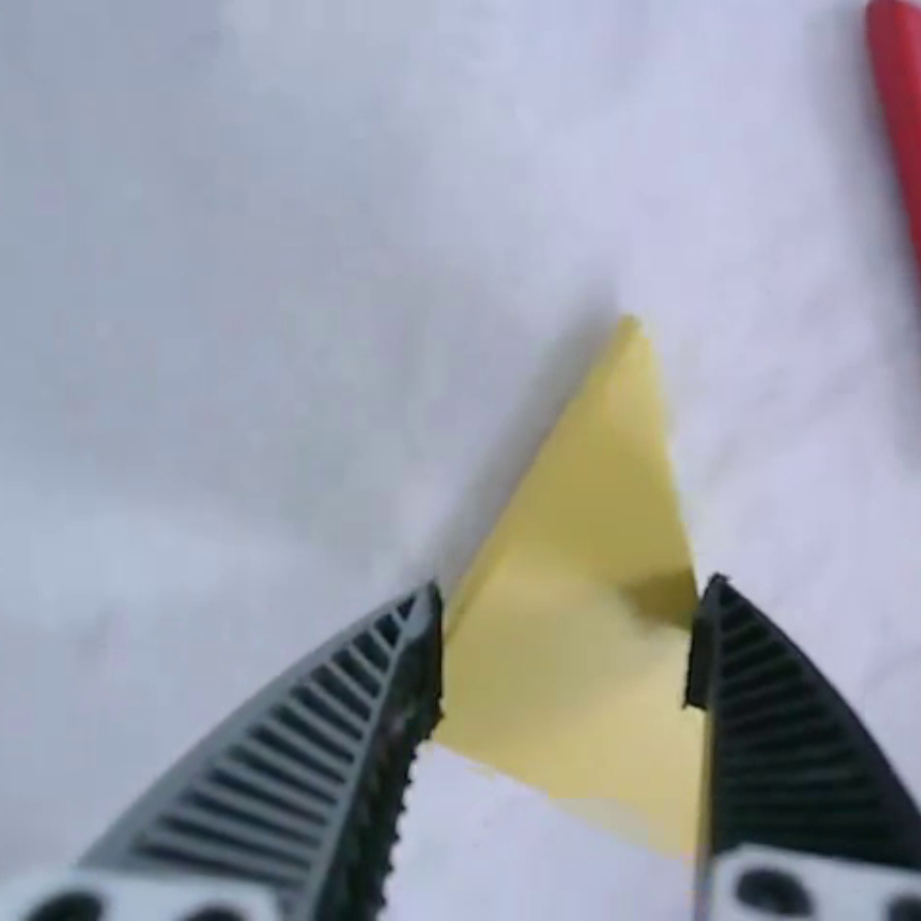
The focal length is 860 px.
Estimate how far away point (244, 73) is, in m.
0.113
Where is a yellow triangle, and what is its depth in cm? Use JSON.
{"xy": [574, 603], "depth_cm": 12.5}
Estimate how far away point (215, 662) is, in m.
0.136
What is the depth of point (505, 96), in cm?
11.5
